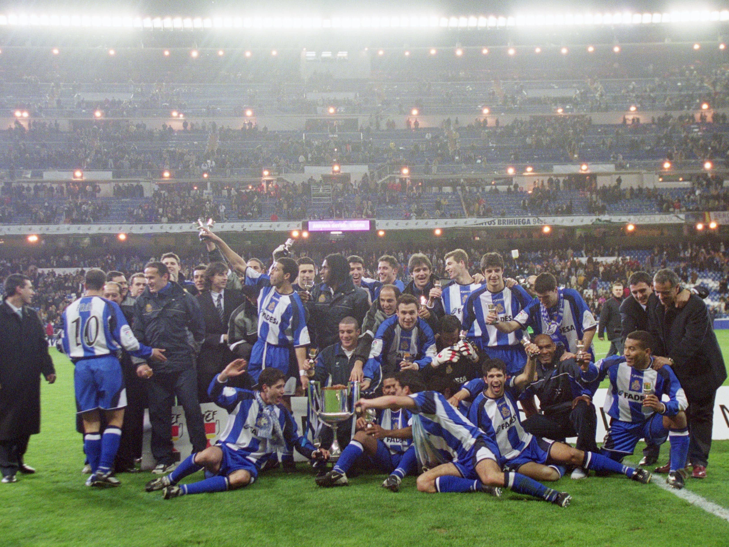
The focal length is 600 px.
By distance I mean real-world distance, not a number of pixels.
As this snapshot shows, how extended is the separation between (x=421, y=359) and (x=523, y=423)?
1.21 meters

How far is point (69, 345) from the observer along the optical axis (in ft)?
18.9

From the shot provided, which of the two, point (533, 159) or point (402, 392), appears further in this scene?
point (533, 159)

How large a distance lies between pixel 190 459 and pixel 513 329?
10.9 ft

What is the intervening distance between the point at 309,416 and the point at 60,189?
120ft

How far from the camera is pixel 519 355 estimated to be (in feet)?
20.9

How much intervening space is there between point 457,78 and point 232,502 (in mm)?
49696

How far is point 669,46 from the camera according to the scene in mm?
51823

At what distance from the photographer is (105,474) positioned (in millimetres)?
5549

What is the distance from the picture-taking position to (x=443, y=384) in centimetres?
609

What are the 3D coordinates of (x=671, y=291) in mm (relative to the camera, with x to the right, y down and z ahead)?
(2839, 165, 5531)

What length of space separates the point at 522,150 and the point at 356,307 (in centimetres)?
3576

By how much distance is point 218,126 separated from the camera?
44.4 metres

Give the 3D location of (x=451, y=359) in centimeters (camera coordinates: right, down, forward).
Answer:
(84, 83, 576)

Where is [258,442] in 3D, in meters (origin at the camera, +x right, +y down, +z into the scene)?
(-1.00, 1.58, 5.62)

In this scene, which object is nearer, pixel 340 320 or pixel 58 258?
pixel 340 320

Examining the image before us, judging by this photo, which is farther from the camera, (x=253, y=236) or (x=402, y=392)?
(x=253, y=236)

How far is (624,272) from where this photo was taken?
3025cm

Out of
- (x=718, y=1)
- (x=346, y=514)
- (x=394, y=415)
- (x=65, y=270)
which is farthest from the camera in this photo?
(x=718, y=1)

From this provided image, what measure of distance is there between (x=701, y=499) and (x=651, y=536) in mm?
1132

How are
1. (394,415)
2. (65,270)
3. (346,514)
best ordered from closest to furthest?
(346,514), (394,415), (65,270)

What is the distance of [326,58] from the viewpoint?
2014 inches

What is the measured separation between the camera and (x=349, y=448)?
5.57 m
